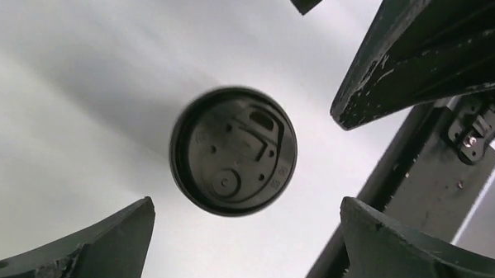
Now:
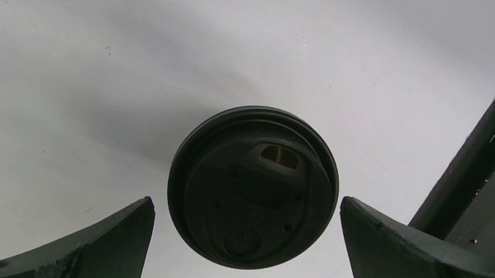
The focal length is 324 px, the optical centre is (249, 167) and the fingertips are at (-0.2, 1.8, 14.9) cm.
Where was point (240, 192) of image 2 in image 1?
[230, 142]
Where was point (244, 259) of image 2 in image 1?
[226, 200]
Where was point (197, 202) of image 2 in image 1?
[198, 145]
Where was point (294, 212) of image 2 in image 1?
[267, 165]
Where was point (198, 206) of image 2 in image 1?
[199, 148]
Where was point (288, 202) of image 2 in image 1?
[264, 157]
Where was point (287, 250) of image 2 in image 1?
[258, 196]
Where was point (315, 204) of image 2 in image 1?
[282, 161]
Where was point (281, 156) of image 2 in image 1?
[262, 120]
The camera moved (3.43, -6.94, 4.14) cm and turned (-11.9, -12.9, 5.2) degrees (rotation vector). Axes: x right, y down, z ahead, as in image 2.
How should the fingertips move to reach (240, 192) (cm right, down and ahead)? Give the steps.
Match in image 1: (230, 142)
Lens distortion: small
Corrected for the turn = (230, 142) rotated by (11.9, 12.9, -5.2) degrees = (299, 70)
Parallax in y = 70 - 192 = -122 px
Pixels from centre = 70 - 167 = -97 px
Depth = (focal length * move down - pixels from centre * move ahead) / parallax = (324 * (-6.94) - (-97) * 4.14) / (-122) = (-2248.56 - (-401.58)) / (-122) = -1846.98 / (-122) = 15.1 cm
Right of the camera = (x - centre x) * depth / focal length = (240 - 249) * 15.1 / 324 = -0.4 cm
Down from the camera = (y - centre y) * depth / focal length = (192 - 167) * 15.1 / 324 = 1.2 cm
Offset = (right, down, depth) - fingertips = (-0.4, 1.2, 15.1) - (-0.2, 1.8, 14.9) = (-0.2, -0.6, 0.2) cm
Between the fingers? maybe
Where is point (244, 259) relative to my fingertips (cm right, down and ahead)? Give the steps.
Match in image 1: (226, 200)
Lens distortion: small
Corrected for the turn = (226, 200) rotated by (11.9, 12.9, -5.2) degrees = (300, 131)
Parallax in y = 131 - 259 = -128 px
Pixels from centre = 131 - 167 = -36 px
Depth = (focal length * move down - pixels from centre * move ahead) / parallax = (324 * (-6.94) - (-36) * 4.14) / (-128) = (-2248.56 - (-149.04)) / (-128) = -2099.52 / (-128) = 16.4 cm
Right of the camera = (x - centre x) * depth / focal length = (244 - 249) * 16.4 / 324 = -0.3 cm
Down from the camera = (y - centre y) * depth / focal length = (259 - 167) * 16.4 / 324 = 4.7 cm
Offset = (right, down, depth) - fingertips = (-0.3, 4.7, 16.4) - (-0.2, 1.8, 14.9) = (-0.1, 2.9, 1.5) cm
Between the fingers? no
